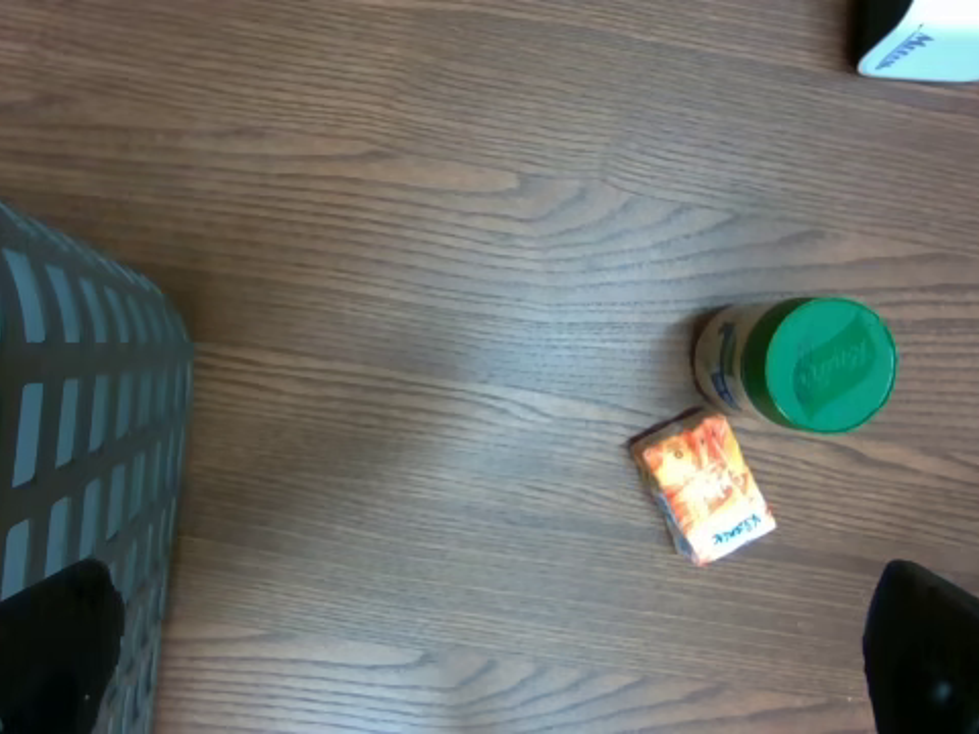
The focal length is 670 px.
If you spun the picture half a turn, which of the orange packet at (x=696, y=476) or the round green-lidded jar would sit lower in the frame? the round green-lidded jar
When a scanner sweeps this picture from top to bottom, does it reach the round green-lidded jar earlier than the orange packet at (x=696, y=476)? yes
